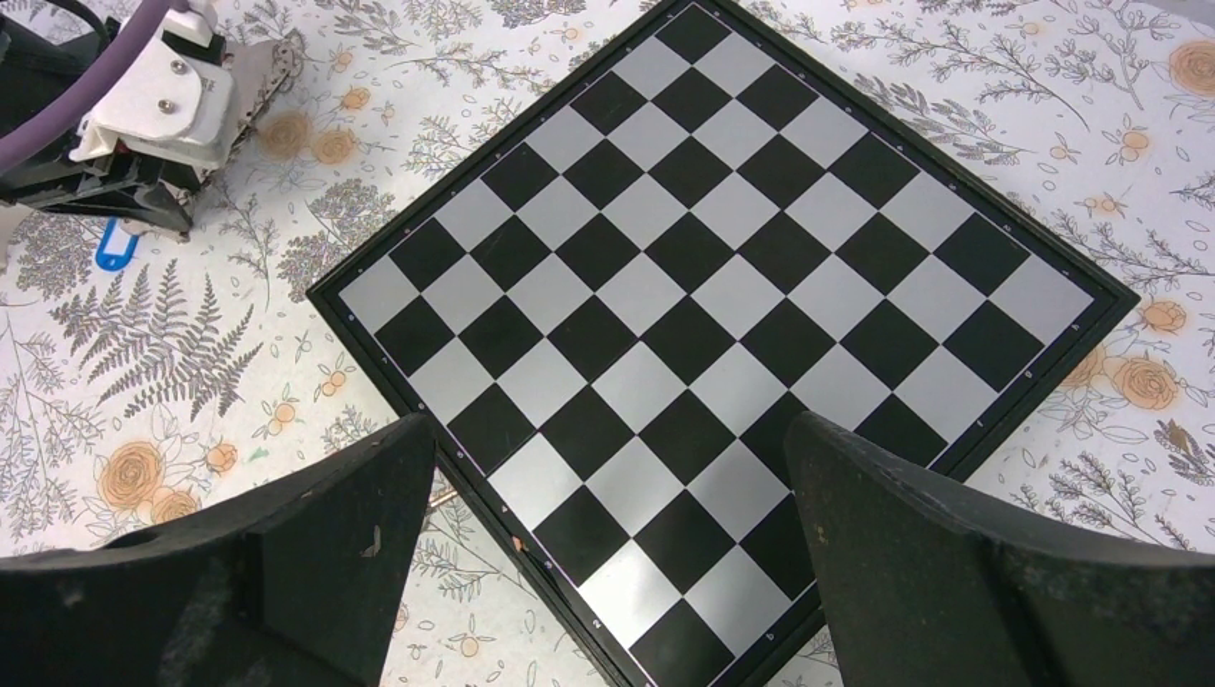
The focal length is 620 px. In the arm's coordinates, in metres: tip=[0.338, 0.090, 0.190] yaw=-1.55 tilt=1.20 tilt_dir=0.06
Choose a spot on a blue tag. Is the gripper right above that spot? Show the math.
Blue tag: pixel (115, 249)
Spot straight below the gripper: (654, 494)
Gap right in the picture ≈ -0.358 m
Gap up in the picture ≈ 0.167 m
Picture right, in the arm's axes = (cos(yaw), sin(yaw)) = (cos(-1.55), sin(-1.55)) = (0.021, -1.000)
Picture up, in the arm's axes = (-sin(yaw), cos(yaw)) = (1.000, 0.021)
Move = gap right * picture right + gap up * picture up = -0.358 * (0.021, -1.000) + 0.167 * (1.000, 0.021) = (0.159, 0.362) m
New position = tip + move = (0.338, 0.090) + (0.159, 0.362) = (0.497, 0.452) m
Distance to move = sqrt(0.159^2 + 0.362^2) = 0.395 m
Lined up (within 0.02 m)? 0.395 >= 0.02, so no
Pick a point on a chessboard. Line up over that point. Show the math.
Chessboard: pixel (707, 258)
Spot straight below the gripper: (654, 494)
Gap right in the picture ≈ 0.033 m
Gap up in the picture ≈ 0.124 m
Picture right, in the arm's axes = (cos(yaw), sin(yaw)) = (cos(-1.55), sin(-1.55)) = (0.021, -1.000)
Picture up, in the arm's axes = (-sin(yaw), cos(yaw)) = (1.000, 0.021)
Move = gap right * picture right + gap up * picture up = 0.033 * (0.021, -1.000) + 0.124 * (1.000, 0.021) = (0.125, -0.030) m
New position = tip + move = (0.338, 0.090) + (0.125, -0.030) = (0.463, 0.060) m
Distance to move = sqrt(0.125^2 + (-0.030)^2) = 0.129 m
Lined up before moving (within 0.02 m)? 0.129 >= 0.02, so no
